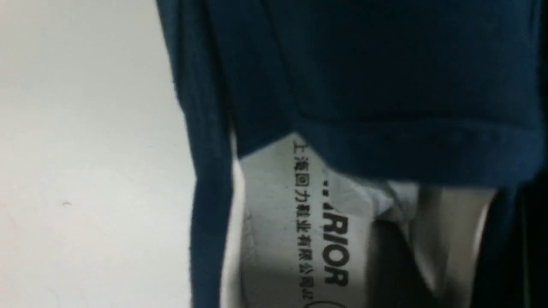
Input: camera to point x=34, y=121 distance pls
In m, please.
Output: 0.14 metres.
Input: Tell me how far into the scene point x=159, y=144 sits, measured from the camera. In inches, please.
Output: 6 inches.
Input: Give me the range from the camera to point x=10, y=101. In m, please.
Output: 0.14 metres.
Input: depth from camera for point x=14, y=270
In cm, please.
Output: 18 centimetres.
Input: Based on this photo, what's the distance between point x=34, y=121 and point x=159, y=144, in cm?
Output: 5 centimetres.
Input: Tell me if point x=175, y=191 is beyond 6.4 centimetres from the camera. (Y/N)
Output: Y.
